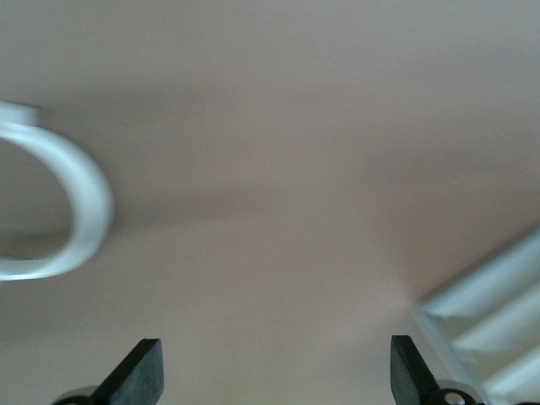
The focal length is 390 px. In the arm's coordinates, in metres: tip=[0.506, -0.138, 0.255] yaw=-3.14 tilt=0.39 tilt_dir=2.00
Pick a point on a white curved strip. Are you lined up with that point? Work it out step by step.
White curved strip: at (10, 122)
Going straight down, the gripper lands at: (248, 149)
Offset right in the image: about -0.212 m
Offset up in the image: about 0.044 m
Image right, in the arm's axes = (cos(yaw), sin(yaw)) = (cos(-3.14), sin(-3.14)) = (-1.000, -0.002)
Image up, in the arm's axes = (-sin(yaw), cos(yaw)) = (0.002, -1.000)
Move = offset right * image right + offset up * image up = -0.212 * (-1.000, -0.002) + 0.044 * (0.002, -1.000) = (0.212, -0.044) m
Target = tip + move = (0.506, -0.138) + (0.212, -0.044) = (0.718, -0.182) m
Distance to move = sqrt(0.212^2 + (-0.044)^2) = 0.217 m
Lined up (within 0.02 m)? 0.217 >= 0.02, so no
